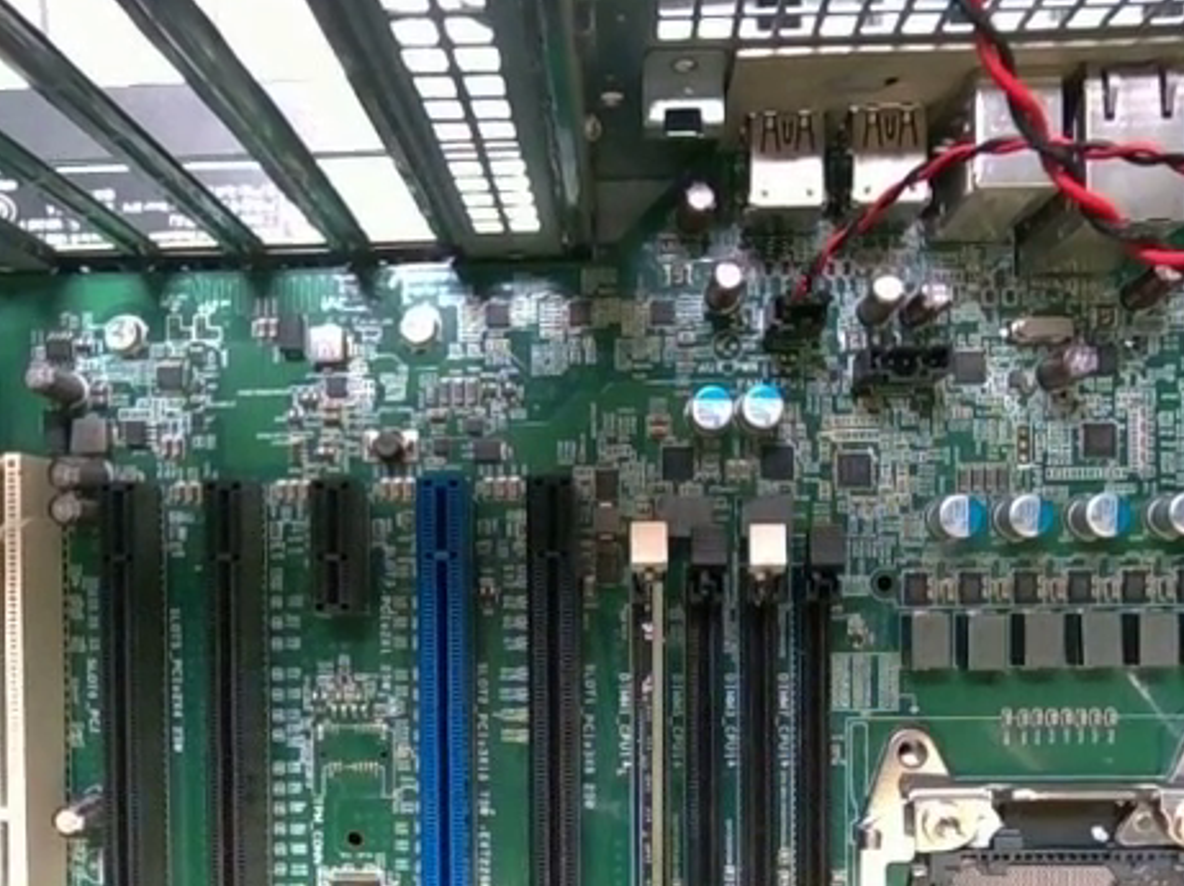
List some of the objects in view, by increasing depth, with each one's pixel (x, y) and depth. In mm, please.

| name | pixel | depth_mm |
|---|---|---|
| silver capacitor | [884, 294] | 182 |
| silver capacitor | [725, 286] | 183 |
| black RAM slot | [340, 532] | 192 |
| silver capacitor | [60, 386] | 193 |

